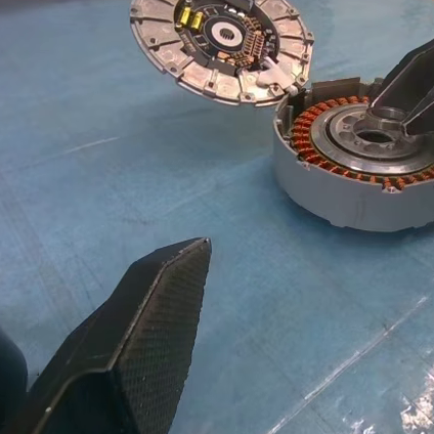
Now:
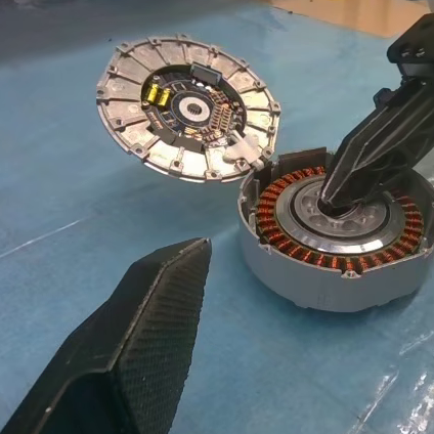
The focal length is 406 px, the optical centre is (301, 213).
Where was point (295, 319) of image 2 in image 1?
[330, 235]
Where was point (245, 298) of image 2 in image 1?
[282, 211]
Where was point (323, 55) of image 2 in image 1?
[385, 15]
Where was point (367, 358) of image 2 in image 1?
[399, 278]
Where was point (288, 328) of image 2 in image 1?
[322, 241]
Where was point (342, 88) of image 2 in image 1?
[401, 44]
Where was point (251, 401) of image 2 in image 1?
[278, 298]
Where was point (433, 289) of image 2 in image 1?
out of view
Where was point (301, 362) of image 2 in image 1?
[331, 272]
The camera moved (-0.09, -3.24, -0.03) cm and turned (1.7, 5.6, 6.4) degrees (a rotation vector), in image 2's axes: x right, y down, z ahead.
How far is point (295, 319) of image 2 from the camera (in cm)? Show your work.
In image 1: (330, 235)
Lens distortion: small
Without the rotation = (330, 235) rotated by (-1.7, -5.6, -6.4) degrees = (293, 246)
Disparity in y = 246 - 319 = -73 px
Pixels from centre = 246 - 213 = 33 px
Depth = (focal length · move down - pixels from centre · move ahead) / disparity = (406 · (-3.24) - 33 · (-0.03)) / (-73) = (-1315.44 - (-0.99)) / (-73) = -1314.45 / (-73) = 18.0 cm
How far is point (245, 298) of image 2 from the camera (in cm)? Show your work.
In image 1: (282, 211)
Lens distortion: small
Without the rotation = (282, 211) rotated by (-1.7, -5.6, -6.4) degrees = (243, 227)
Disparity in y = 227 - 298 = -71 px
Pixels from centre = 227 - 213 = 14 px
Depth = (focal length · move down - pixels from centre · move ahead) / disparity = (406 · (-3.24) - 14 · (-0.03)) / (-71) = (-1315.44 - (-0.42)) / (-71) = -1315.02 / (-71) = 18.5 cm
